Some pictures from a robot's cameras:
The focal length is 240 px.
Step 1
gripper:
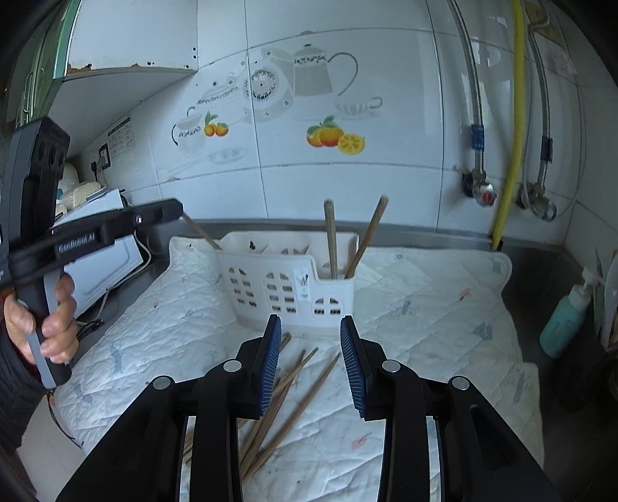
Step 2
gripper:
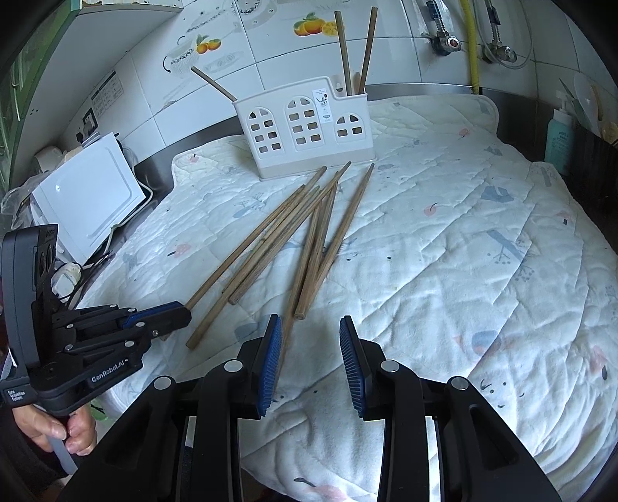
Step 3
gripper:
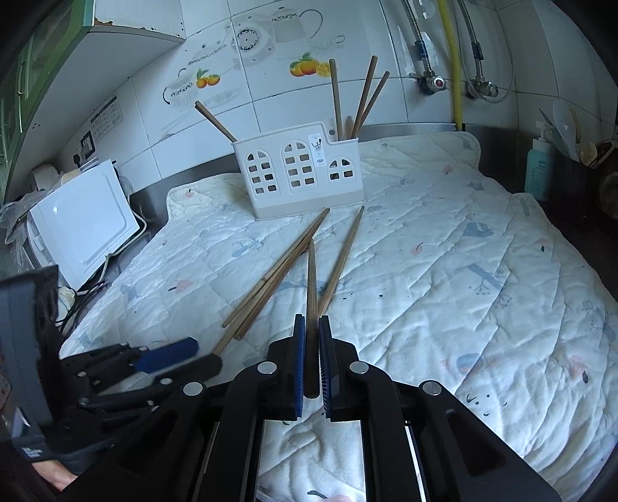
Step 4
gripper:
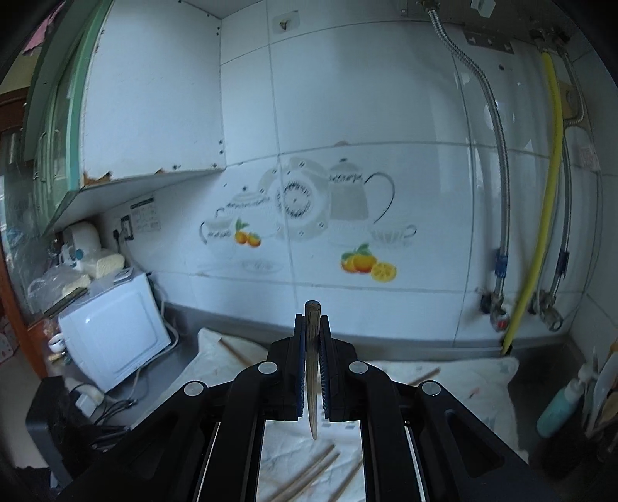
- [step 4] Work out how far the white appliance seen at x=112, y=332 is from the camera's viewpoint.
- Around 44.3 cm.
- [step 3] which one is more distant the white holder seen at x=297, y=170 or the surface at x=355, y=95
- The surface at x=355, y=95 lies farther out.
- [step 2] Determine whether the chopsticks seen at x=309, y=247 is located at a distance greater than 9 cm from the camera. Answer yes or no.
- Yes.
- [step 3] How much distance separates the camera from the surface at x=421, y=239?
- Maybe 25.5 cm.
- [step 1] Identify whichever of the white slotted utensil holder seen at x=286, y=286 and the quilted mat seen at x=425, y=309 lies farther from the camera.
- The quilted mat is the farther one.
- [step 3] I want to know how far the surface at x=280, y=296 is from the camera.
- Depth: 23.0 cm.
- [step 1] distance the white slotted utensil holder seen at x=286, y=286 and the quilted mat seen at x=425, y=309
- Roughly 24.1 cm.
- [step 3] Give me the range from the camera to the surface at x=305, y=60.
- Somewhere near 36.6 cm.
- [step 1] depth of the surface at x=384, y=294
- It's roughly 41.2 cm from the lens.
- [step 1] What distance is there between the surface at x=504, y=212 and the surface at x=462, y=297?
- About 17.5 cm, straight-line.
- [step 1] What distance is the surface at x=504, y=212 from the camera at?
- Looks like 30.1 cm.
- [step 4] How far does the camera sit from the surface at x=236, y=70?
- Maybe 35.4 cm.
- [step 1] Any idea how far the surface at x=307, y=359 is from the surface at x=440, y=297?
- roughly 26.0 cm
